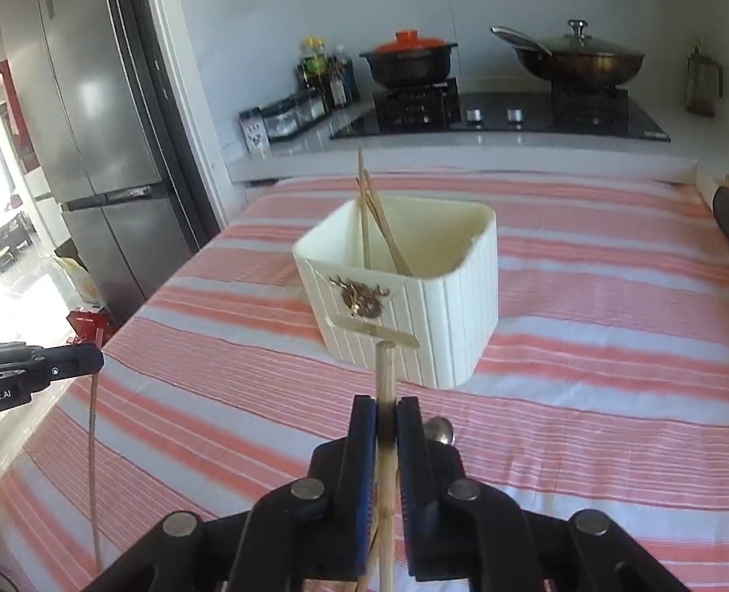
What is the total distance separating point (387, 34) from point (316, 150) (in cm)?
59.7

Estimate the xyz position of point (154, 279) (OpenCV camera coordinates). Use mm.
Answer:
(-723, -58, 1301)

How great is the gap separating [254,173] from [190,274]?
1.301ft

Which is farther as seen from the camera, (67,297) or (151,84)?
(67,297)

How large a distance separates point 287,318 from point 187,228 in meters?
0.72

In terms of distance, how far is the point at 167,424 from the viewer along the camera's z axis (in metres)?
0.39

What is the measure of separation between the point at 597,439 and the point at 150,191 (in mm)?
1170

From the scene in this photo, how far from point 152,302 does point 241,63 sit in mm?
709

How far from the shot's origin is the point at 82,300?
72.72 inches

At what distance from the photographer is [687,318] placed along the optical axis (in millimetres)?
347

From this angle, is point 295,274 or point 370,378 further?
point 295,274

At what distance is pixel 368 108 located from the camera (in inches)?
45.33

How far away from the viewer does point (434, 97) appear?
0.93 metres

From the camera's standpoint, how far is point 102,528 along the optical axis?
29.2 cm

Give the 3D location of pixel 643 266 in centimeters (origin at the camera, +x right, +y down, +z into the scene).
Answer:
(34.2, -3.6, 42.6)

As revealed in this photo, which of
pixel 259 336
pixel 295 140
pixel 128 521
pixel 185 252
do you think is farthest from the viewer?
pixel 185 252

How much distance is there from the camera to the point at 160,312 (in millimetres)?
568

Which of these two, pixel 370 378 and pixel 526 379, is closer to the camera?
pixel 526 379

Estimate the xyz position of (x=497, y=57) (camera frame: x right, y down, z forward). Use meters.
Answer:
(0.393, -0.722, 1.059)

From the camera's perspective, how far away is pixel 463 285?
310 millimetres

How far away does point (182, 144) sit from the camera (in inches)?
34.23

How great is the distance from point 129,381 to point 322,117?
926mm

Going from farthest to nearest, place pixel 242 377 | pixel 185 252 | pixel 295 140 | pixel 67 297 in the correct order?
pixel 67 297
pixel 185 252
pixel 295 140
pixel 242 377
